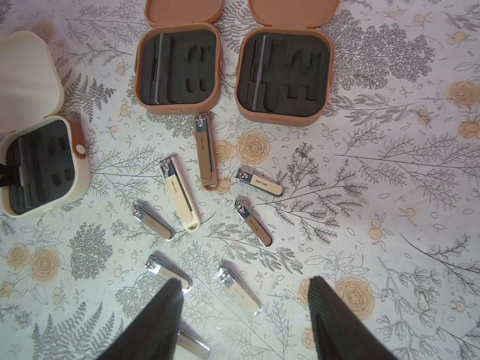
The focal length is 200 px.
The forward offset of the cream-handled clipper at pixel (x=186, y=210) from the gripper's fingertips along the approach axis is 12.9 centimetres.
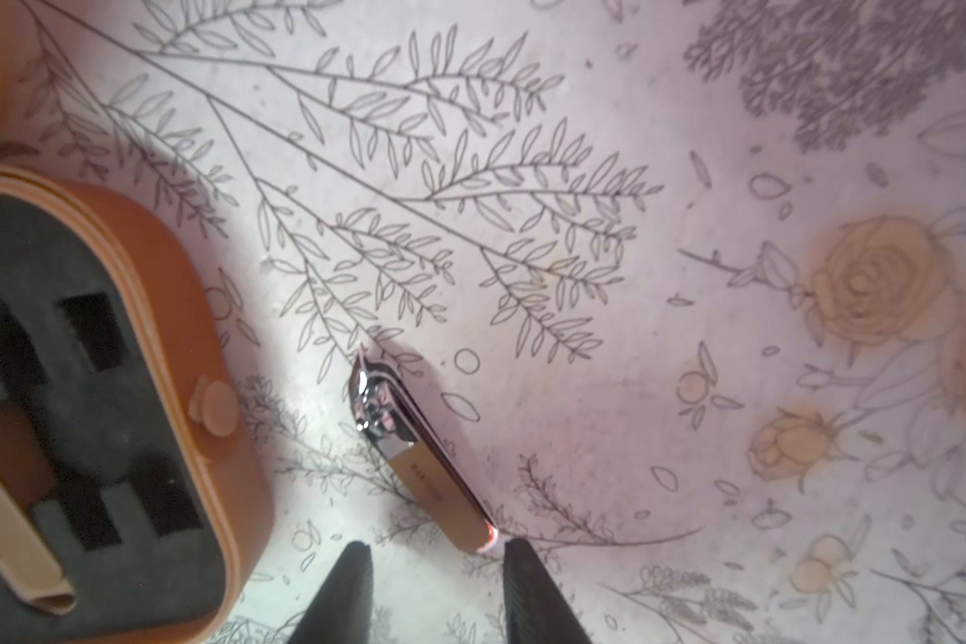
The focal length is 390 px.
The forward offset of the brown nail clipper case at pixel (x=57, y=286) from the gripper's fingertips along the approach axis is 1.6 centimetres.
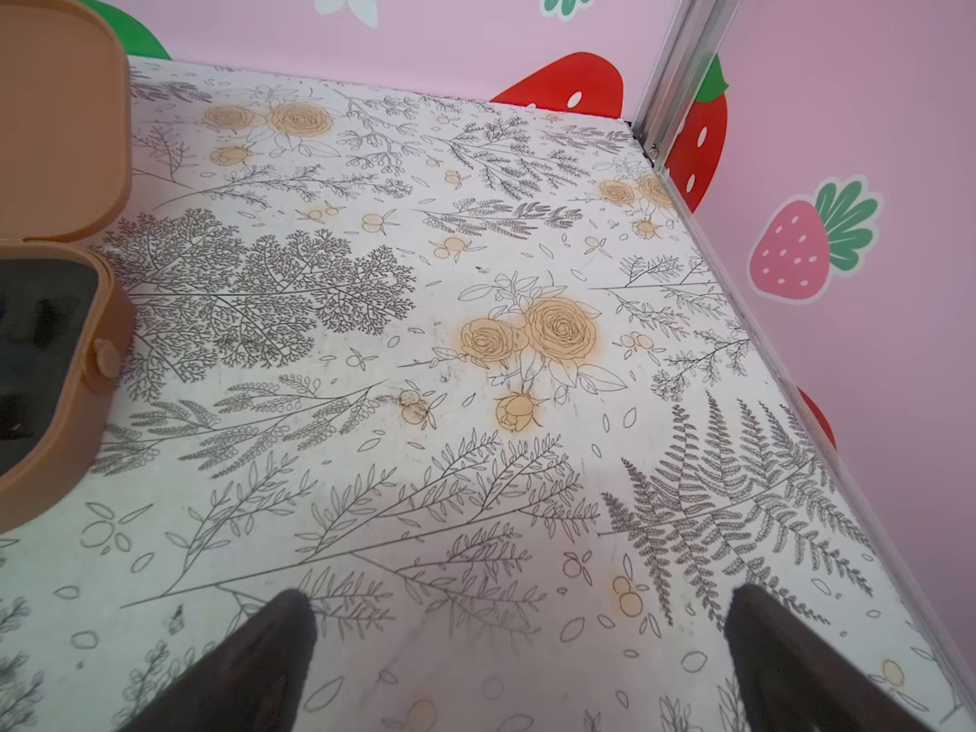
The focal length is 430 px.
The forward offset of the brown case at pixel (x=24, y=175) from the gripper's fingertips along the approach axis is 13.2 centimetres.
